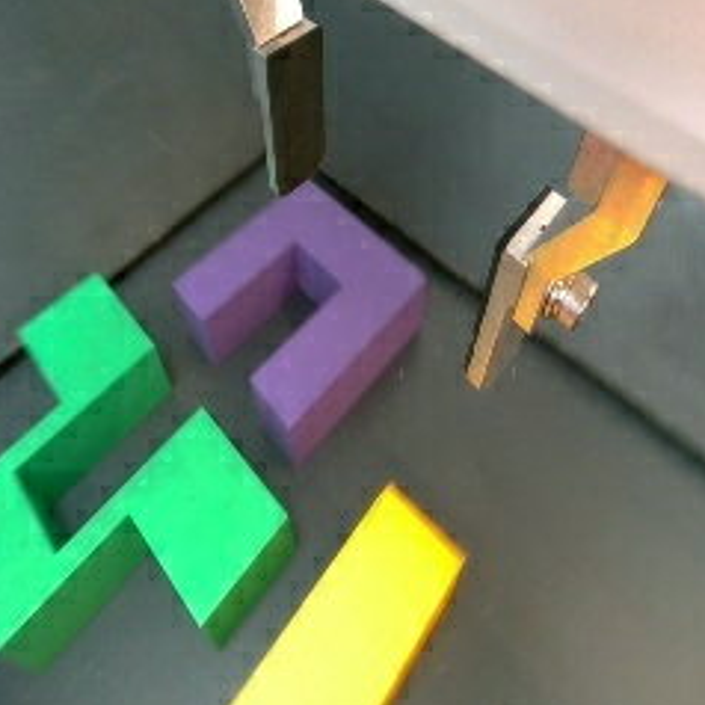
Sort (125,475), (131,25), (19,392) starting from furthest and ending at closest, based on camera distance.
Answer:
(131,25) > (19,392) > (125,475)

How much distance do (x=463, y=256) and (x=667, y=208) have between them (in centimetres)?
10.6

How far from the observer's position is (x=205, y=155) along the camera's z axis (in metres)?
0.323

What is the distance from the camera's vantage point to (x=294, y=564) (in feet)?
0.697

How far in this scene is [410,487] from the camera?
0.755 feet

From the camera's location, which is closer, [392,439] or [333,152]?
[392,439]

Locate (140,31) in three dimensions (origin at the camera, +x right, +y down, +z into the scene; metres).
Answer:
(-0.137, -0.156, 0.296)

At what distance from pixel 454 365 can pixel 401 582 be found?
0.116 m

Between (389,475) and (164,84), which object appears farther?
(164,84)

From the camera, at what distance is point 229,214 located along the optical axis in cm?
32.6

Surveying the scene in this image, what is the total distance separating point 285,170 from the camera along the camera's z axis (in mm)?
159

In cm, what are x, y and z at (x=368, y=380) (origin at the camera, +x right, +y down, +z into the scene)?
(0.9, 1.1, 25.4)

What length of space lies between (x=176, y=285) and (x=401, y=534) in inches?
6.24

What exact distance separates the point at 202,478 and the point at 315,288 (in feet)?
0.369

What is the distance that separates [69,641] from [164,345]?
12.2 centimetres

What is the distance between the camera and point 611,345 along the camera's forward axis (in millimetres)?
247

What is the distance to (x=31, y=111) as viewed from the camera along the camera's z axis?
0.263 metres

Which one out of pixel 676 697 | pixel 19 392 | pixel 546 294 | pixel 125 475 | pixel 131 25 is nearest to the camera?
pixel 546 294

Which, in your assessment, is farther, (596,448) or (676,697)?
(596,448)

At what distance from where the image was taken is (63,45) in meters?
0.272

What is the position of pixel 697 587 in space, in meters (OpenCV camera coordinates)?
(0.154, 0.079, 0.206)

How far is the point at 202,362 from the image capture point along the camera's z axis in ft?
0.874

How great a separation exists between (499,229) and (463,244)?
2.2 centimetres
